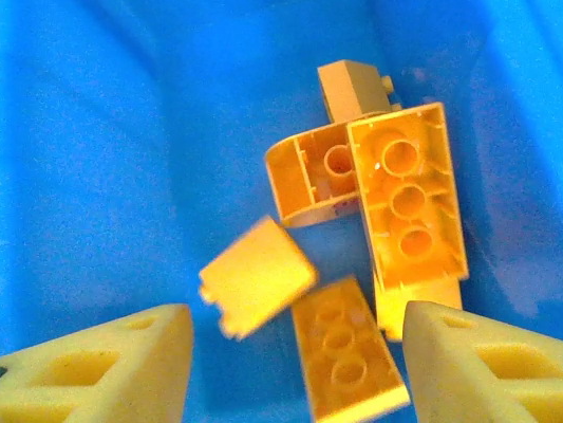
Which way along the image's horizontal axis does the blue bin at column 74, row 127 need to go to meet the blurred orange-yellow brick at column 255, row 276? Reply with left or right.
right
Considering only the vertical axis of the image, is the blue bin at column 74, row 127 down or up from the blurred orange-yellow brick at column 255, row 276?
up
